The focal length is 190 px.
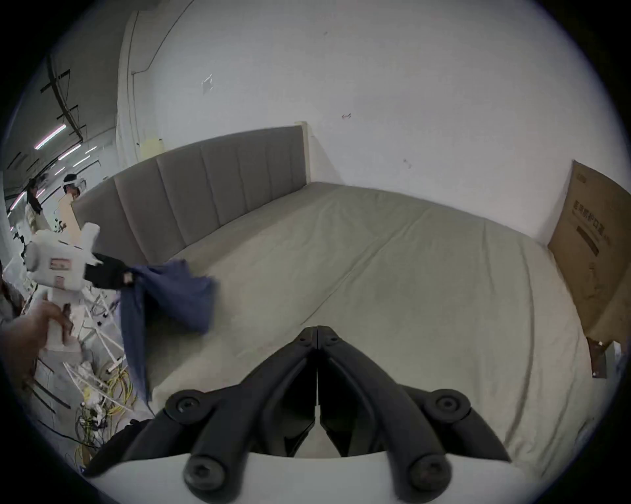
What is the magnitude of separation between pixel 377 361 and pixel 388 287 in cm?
17.3

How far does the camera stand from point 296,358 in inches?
2.99

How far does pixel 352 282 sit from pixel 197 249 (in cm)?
53.2

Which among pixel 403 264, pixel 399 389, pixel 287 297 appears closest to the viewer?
pixel 399 389

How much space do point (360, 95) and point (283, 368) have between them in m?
1.064

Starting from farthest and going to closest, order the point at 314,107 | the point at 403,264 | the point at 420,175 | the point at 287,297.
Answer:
the point at 314,107, the point at 420,175, the point at 403,264, the point at 287,297

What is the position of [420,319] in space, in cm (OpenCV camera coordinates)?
(20.4, 13.1, 31.0)

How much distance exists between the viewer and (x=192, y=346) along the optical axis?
28.5 centimetres

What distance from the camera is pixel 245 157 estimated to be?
683 mm

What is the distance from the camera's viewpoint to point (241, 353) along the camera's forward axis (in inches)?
11.11

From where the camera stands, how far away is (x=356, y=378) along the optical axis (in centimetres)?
6.0

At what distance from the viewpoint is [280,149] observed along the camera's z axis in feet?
2.748

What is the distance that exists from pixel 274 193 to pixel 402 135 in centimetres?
69.8

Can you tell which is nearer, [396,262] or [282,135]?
[396,262]

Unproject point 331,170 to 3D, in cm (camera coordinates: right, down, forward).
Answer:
(9.3, -48.3, 103.5)

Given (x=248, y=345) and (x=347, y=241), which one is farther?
(x=347, y=241)

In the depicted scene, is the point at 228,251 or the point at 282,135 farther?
the point at 282,135

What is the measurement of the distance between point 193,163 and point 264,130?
382 mm

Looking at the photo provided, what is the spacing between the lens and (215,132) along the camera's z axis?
4.437ft

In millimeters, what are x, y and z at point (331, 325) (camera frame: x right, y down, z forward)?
(30, 135, 324)

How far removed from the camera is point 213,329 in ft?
1.055

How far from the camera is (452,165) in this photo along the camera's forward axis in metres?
0.648

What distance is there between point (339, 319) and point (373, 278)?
13.5cm
